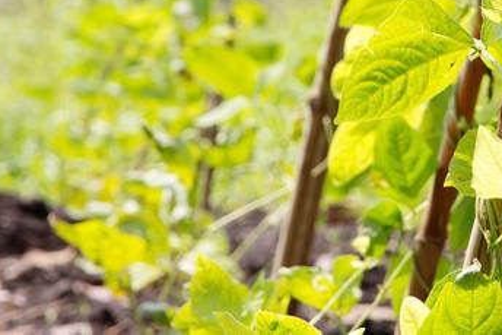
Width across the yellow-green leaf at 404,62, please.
7.0 cm wide.
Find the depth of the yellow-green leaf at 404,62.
Close to 119.6 cm.
